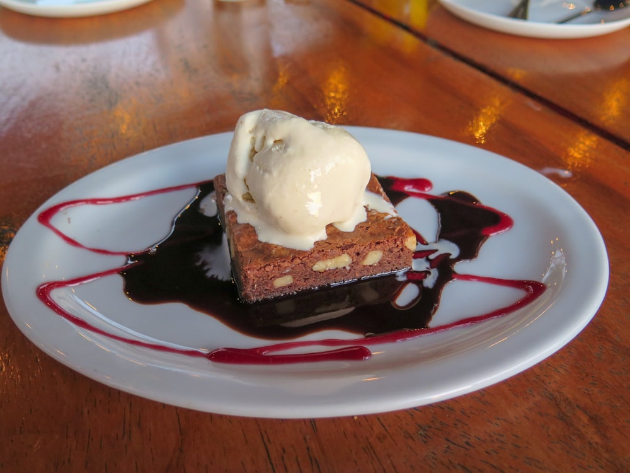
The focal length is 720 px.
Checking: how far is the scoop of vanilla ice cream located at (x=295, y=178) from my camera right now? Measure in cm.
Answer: Estimated at 28.4 cm.
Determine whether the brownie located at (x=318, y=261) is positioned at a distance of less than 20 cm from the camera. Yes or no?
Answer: No.
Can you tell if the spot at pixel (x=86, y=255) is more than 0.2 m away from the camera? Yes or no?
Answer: Yes.
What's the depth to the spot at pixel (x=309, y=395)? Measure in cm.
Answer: About 23.3 cm.
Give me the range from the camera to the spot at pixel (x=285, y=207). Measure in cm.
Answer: The spot at pixel (x=285, y=207) sits about 28.6 cm away.
